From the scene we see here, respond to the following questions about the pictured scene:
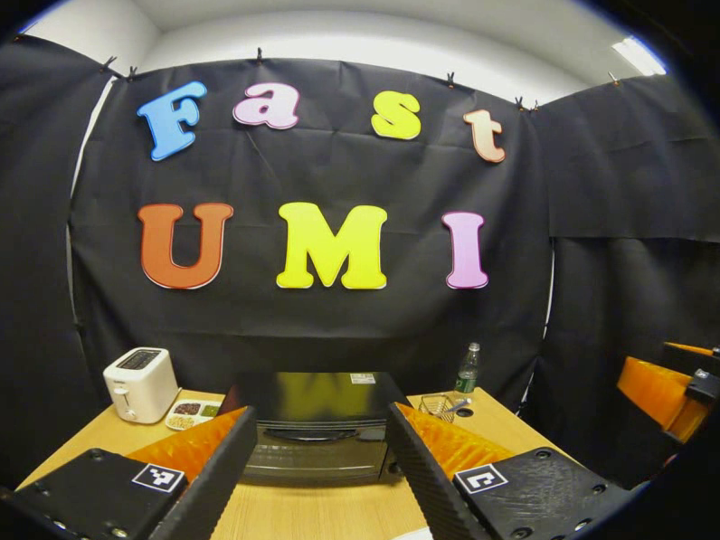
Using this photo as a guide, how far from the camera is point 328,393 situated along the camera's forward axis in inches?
16.98

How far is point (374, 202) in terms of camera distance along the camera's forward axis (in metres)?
0.88

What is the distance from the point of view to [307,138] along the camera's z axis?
0.82 meters

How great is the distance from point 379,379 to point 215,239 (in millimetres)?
612

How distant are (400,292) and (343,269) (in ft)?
0.63

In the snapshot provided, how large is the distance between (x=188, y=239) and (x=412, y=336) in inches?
29.70

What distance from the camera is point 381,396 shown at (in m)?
0.43

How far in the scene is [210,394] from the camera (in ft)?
2.10

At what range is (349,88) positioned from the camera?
857mm

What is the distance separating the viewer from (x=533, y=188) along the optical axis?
947mm

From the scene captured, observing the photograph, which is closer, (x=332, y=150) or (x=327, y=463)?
(x=327, y=463)

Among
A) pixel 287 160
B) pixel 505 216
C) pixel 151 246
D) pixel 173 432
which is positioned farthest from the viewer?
pixel 505 216

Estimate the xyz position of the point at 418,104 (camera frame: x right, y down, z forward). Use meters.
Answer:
(0.235, -0.705, 0.907)

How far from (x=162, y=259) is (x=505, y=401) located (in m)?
1.32

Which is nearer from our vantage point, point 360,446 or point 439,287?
point 360,446

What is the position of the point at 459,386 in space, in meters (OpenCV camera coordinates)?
(0.269, 0.339, 0.668)

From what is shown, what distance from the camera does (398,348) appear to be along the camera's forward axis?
859 millimetres

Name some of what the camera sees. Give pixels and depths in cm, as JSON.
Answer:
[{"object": "toaster", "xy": [141, 384], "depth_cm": 42.1}, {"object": "oven", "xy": [314, 436], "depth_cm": 32.5}]
